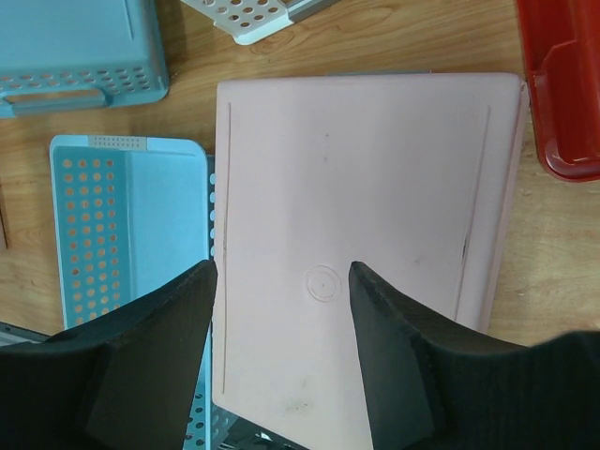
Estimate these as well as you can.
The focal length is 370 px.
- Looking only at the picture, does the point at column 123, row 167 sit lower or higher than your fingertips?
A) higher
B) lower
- A
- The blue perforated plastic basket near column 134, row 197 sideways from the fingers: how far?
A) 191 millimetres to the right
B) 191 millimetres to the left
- B
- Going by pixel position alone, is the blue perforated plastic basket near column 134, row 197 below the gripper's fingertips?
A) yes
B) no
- B
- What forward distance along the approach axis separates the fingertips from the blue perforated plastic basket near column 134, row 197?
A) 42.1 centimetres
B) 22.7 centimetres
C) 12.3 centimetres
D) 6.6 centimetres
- B
